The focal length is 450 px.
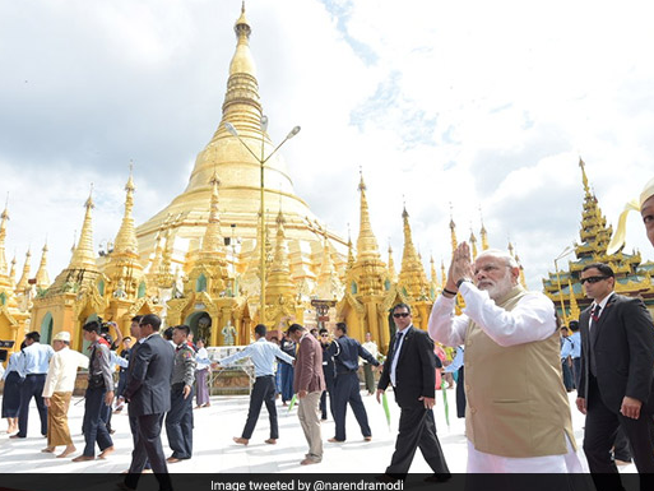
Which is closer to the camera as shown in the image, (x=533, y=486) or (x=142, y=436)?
(x=533, y=486)

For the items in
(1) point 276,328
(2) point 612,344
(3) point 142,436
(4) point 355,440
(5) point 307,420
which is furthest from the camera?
(1) point 276,328

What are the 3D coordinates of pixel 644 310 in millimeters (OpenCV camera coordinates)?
(2636, 541, 3870)

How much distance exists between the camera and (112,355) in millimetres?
7507

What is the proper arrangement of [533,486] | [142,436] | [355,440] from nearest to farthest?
1. [533,486]
2. [142,436]
3. [355,440]

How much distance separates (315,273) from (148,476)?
26898 mm

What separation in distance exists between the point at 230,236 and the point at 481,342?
106 ft

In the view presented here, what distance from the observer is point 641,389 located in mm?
3435

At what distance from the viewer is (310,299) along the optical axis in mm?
24614

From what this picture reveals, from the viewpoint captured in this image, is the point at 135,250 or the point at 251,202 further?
the point at 251,202

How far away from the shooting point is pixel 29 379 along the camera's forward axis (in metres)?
7.87

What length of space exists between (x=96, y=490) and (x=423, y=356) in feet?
12.5

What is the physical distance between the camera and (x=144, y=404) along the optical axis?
15.3ft

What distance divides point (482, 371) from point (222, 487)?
3430 millimetres

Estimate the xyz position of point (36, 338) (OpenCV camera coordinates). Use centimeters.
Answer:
(-582, 186, 874)

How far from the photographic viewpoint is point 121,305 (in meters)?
21.0

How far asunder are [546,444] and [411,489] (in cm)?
261

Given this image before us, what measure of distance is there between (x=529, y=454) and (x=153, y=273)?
29002 mm

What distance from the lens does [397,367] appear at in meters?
5.20

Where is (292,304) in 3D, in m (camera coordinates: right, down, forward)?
(-1.57, 2.61, 20.02)

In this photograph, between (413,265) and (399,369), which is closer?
(399,369)

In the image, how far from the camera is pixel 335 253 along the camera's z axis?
34820 millimetres

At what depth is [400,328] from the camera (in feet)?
18.1
